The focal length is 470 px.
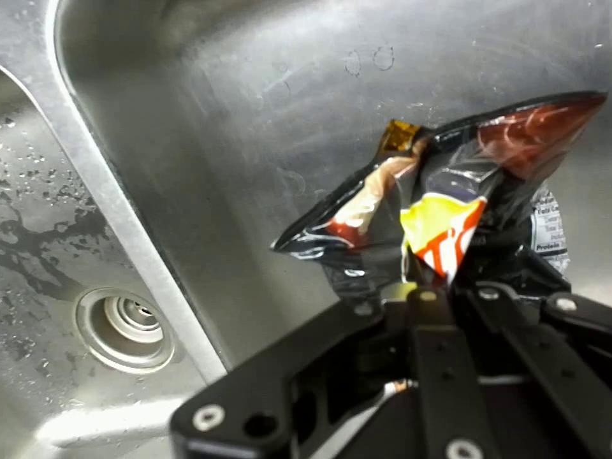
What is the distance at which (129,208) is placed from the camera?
11.75 inches

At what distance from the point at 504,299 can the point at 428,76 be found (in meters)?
0.26

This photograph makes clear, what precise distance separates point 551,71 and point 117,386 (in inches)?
22.31

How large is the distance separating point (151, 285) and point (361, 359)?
0.782 feet

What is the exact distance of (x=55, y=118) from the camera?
0.28 m

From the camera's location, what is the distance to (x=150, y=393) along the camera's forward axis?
57.7 cm

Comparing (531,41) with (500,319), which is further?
(531,41)

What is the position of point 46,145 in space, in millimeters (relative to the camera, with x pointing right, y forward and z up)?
(-231, 440, 75)

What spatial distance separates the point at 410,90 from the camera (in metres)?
0.35

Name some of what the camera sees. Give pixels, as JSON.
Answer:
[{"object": "glossy black packet", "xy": [445, 185]}]

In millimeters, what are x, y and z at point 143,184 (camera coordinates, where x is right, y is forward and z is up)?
(-103, 307, 29)

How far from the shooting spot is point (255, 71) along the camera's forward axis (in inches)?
14.36

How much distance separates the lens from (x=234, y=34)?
0.35 m

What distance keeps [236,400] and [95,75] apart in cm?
25.5

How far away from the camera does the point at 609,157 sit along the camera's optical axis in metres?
0.33

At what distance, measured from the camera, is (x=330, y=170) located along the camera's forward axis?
39.2 centimetres

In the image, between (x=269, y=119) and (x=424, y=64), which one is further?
(x=269, y=119)

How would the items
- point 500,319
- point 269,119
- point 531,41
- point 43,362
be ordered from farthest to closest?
point 43,362 > point 269,119 > point 531,41 > point 500,319
